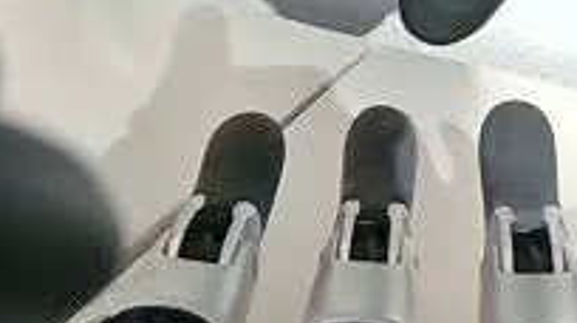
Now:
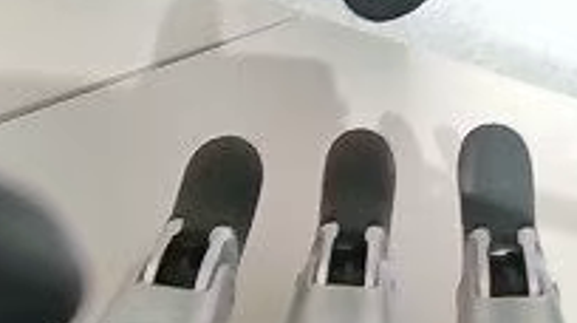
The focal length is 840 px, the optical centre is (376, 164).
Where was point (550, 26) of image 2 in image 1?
out of view
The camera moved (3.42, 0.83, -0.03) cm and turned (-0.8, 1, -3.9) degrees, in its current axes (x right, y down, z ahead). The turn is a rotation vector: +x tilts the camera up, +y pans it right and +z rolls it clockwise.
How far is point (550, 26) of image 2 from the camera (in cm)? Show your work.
In image 1: out of view, so can't triangulate
Estimated depth ~ 53.7 cm
